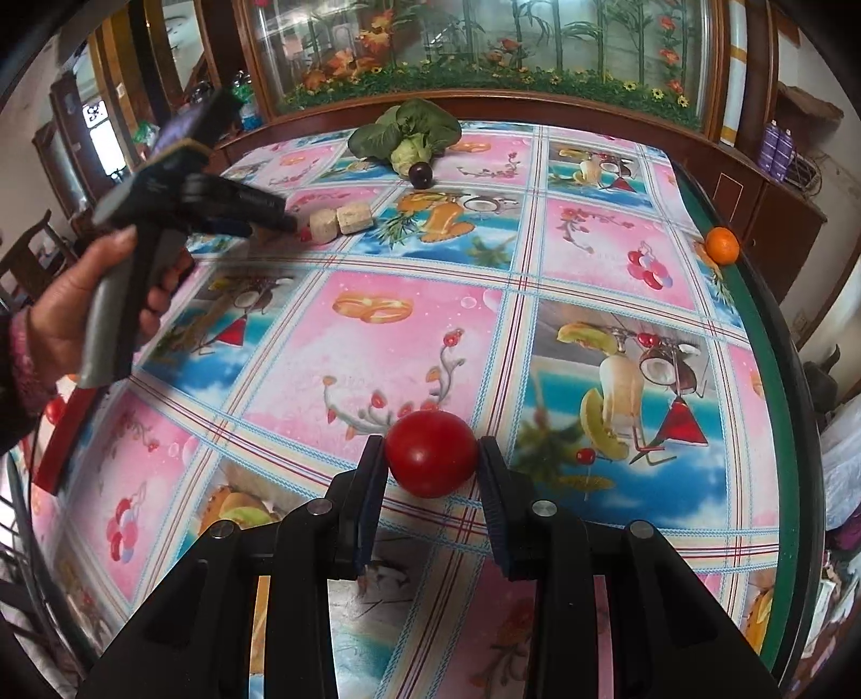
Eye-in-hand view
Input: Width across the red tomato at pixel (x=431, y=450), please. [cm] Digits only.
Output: 2.9
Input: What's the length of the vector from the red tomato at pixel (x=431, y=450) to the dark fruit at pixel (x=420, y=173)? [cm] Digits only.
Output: 28.4
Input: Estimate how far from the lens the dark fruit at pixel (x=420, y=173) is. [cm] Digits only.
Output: 28.9
